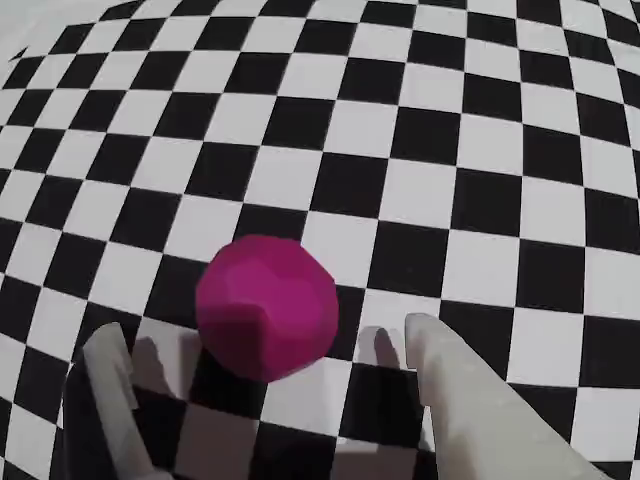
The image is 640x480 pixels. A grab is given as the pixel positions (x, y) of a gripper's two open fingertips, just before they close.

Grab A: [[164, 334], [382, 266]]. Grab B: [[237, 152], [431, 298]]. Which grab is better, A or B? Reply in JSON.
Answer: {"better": "A", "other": "misses"}

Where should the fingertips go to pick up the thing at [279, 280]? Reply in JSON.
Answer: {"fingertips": [[182, 381], [370, 267]]}

